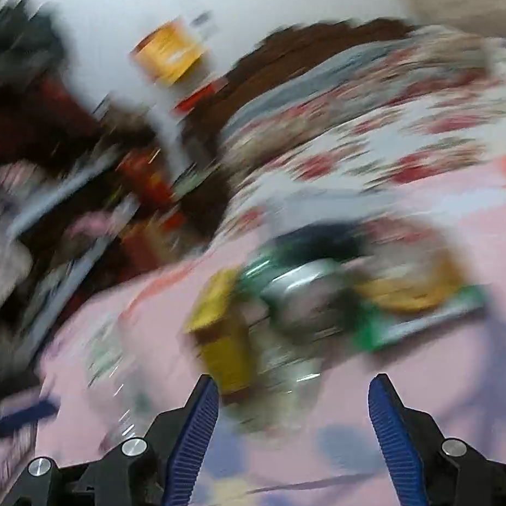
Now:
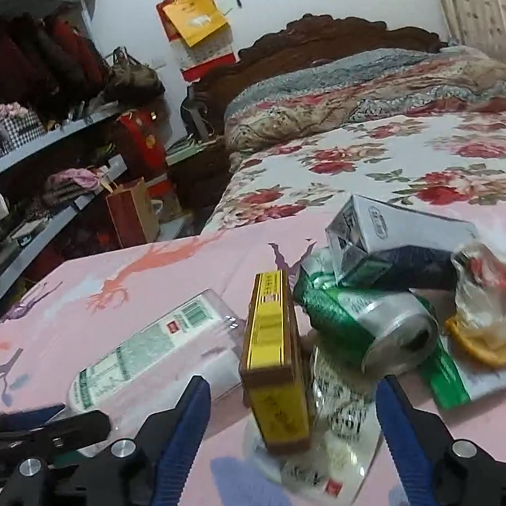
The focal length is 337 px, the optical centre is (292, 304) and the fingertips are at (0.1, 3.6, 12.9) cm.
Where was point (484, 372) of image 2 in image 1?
[408, 320]
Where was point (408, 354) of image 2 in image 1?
[333, 313]
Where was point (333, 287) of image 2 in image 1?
[268, 269]
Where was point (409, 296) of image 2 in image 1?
[320, 263]
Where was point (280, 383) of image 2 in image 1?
[213, 340]
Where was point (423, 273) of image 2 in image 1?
[338, 243]
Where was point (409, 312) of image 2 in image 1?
[319, 275]
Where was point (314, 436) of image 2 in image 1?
[261, 391]
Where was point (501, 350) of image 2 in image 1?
[420, 298]
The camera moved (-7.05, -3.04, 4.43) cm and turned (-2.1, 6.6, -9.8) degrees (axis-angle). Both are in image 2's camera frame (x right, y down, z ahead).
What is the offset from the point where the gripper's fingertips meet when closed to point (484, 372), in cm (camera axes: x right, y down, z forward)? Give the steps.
In image 1: (408, 320)
Lens distortion: too large to triangulate
Depth by eye: about 18.5 cm
Right of the camera: about 12.2 cm
Down from the camera: about 4.3 cm
From the fingertips = (right, down, depth) - fingertips = (12.2, 4.3, 18.5) - (0.1, 3.6, 12.9) = (12.1, 0.7, 5.6) cm
If I closed now, would that point be between the fingertips? no
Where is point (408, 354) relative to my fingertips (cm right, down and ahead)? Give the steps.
In image 1: (333, 313)
Lens distortion: small
Without the rotation = (333, 313) rotated by (2.1, -6.6, 9.8) degrees = (293, 304)
Parallax in x = 293 - 408 = -115 px
Pixels from centre = 293 - 292 = 1 px
Depth = (focal length * move right - pixels from centre * move ahead) / parallax = (337 * (-7.05) - 1 * 4.43) / (-115) = (-2375.85 - 4.43) / (-115) = -2380.28 / (-115) = 20.7 cm
Right of the camera: about 7.5 cm
Down from the camera: about 3.2 cm
From the fingertips = (right, down, depth) - fingertips = (7.5, 3.2, 20.7) - (0.1, 3.6, 12.9) = (7.4, -0.4, 7.8) cm
If I closed now, would that point be between the fingertips? no
